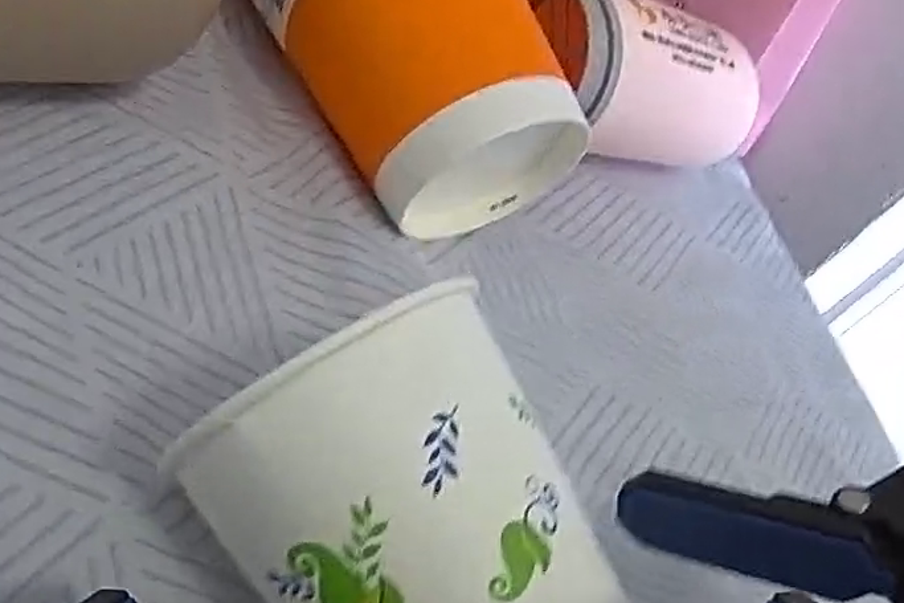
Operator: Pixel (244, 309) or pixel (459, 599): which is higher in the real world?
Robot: pixel (459, 599)
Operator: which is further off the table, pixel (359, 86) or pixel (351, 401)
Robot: pixel (351, 401)
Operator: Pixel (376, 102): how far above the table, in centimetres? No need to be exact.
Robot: 3
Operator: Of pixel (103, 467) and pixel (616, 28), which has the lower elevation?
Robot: pixel (103, 467)
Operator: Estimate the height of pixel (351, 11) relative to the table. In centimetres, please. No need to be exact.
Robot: 4
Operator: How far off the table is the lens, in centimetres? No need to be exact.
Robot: 17
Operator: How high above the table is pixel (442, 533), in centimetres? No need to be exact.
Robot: 6
